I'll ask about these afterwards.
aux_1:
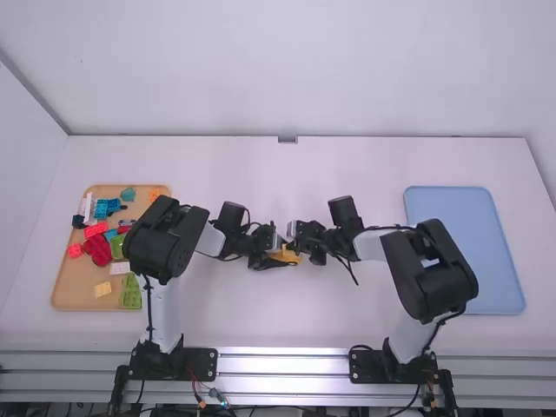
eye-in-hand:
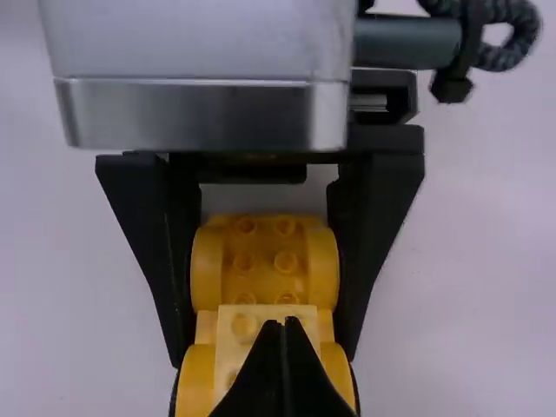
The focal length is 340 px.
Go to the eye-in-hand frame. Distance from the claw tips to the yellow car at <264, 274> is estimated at 33 mm.
